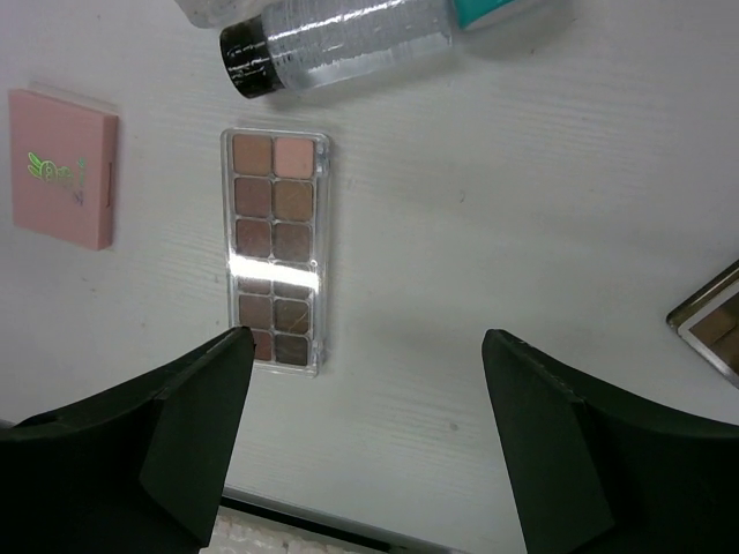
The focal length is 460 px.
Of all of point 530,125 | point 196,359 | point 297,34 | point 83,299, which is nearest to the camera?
point 196,359

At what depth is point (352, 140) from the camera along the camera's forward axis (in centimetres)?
21.3

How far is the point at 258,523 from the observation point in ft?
1.020

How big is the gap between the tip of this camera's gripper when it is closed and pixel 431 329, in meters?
0.097

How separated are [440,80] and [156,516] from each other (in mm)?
188

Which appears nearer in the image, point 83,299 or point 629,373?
point 629,373

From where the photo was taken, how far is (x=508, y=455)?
123mm

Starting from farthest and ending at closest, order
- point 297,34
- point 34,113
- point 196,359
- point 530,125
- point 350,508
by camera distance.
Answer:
point 350,508
point 34,113
point 530,125
point 297,34
point 196,359

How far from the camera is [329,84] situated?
0.677 ft

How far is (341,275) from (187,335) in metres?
0.102

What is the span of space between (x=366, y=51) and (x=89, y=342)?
0.238m

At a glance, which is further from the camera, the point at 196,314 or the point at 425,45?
the point at 196,314

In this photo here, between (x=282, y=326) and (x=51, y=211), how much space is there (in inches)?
5.50

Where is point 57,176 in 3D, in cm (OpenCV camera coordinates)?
(-16.2, -5.2, 23.6)

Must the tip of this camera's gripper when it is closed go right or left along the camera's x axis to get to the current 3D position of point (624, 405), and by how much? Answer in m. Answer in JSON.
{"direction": "right", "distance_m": 0.047}

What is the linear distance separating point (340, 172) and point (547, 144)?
0.095 meters

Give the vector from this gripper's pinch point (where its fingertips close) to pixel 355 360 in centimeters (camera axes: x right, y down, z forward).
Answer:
(-0.6, 2.7, 10.4)

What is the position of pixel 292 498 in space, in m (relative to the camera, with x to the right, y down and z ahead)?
(-0.048, 0.146, 0.297)

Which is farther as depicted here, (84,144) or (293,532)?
(293,532)

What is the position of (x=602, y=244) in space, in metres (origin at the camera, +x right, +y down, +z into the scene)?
(0.110, -0.014, 0.210)

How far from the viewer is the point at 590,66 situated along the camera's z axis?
18.7 cm

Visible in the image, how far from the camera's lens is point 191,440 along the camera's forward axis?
0.100 meters

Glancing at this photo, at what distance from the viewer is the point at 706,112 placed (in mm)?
186

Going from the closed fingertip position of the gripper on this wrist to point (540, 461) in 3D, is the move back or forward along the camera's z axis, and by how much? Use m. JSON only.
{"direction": "back", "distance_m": 0.050}

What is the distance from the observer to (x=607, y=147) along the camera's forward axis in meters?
0.196

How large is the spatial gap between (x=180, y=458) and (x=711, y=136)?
228 mm

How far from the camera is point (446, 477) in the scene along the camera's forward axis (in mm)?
270
